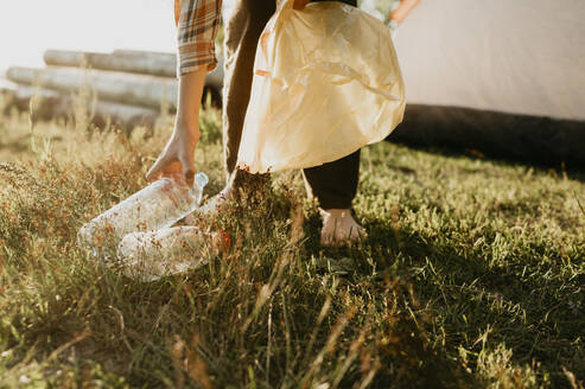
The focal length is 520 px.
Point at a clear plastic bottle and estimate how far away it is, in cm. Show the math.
Position in the image: (141, 214)
Edge pixels: (80, 244), (208, 180)
Apparent size = sqrt((208 - 80)**2 + (244 - 180)**2) = 143 px
Real size ~ 30.0 cm
Depth = focal length * real size / apparent size = 520 * 30.0 / 143 = 109.1 cm
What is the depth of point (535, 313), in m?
0.917
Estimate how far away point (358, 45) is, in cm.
99.0
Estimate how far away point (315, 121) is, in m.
0.995
